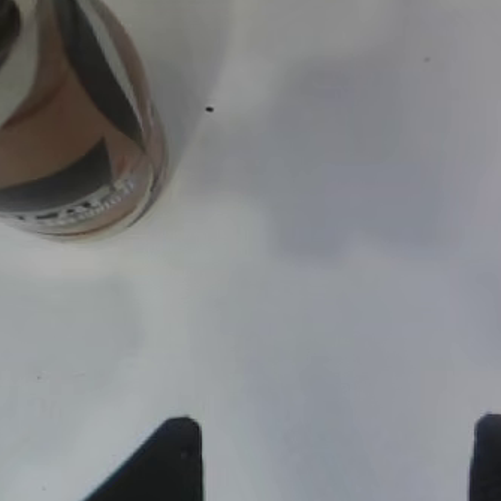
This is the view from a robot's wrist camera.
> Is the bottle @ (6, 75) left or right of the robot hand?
Left
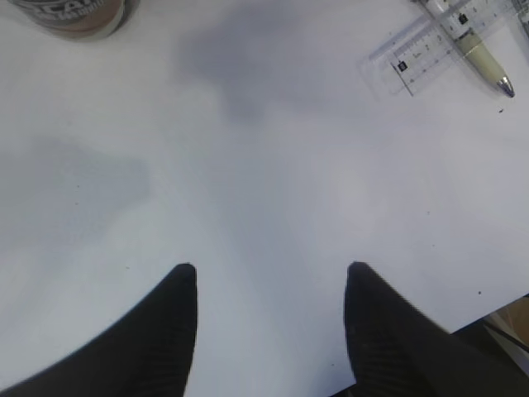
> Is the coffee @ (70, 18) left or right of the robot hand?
Left
